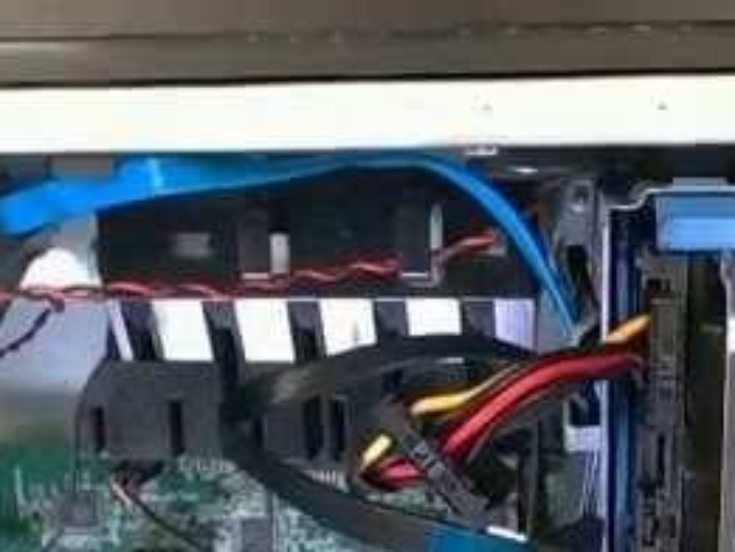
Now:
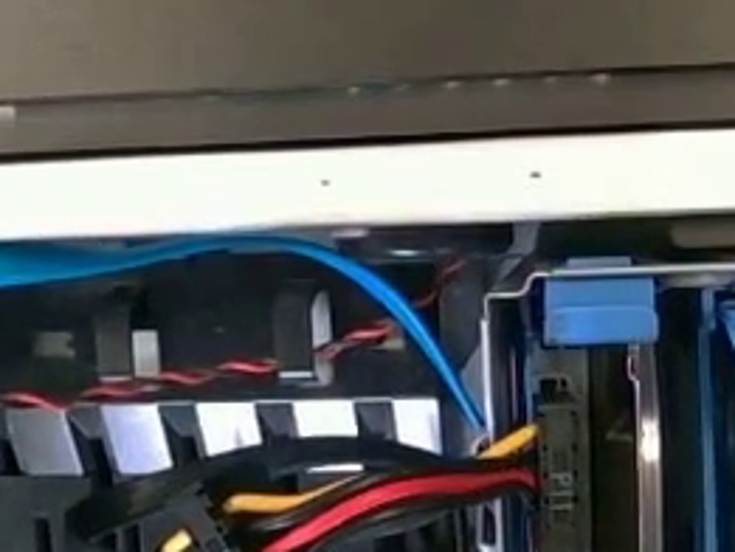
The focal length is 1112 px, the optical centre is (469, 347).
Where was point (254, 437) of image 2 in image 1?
[370, 331]
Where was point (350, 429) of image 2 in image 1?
[455, 326]
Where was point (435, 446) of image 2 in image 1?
[528, 341]
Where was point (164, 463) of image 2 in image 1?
[287, 352]
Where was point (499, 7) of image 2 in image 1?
out of view
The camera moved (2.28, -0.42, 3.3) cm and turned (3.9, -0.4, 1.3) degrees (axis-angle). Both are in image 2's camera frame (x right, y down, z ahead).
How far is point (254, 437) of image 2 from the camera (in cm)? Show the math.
In image 1: (370, 331)
Lens distortion: small
With the camera's turn undone = (370, 331) rotated by (-3.9, 0.4, -1.3) degrees = (378, 409)
Disparity in x = 378 - 254 = 124 px
Pixels from centre = 378 - 469 = -91 px
Depth = (focal length · move right - pixels from centre · move ahead) / disparity = (1112 · 2.28 - (-91) · 3.3) / 124 = (2535.36 - (-300.3)) / 124 = 2835.66 / 124 = 22.9 cm
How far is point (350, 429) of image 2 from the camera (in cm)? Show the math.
In image 1: (455, 326)
Lens distortion: small
With the camera's turn undone = (455, 326) rotated by (-3.9, 0.4, -1.3) degrees = (463, 402)
Disparity in x = 463 - 350 = 113 px
Pixels from centre = 463 - 469 = -6 px
Depth = (focal length · move right - pixels from centre · move ahead) / disparity = (1112 · 2.28 - (-6) · 3.3) / 113 = (2535.36 - (-19.8)) / 113 = 2555.16 / 113 = 22.6 cm
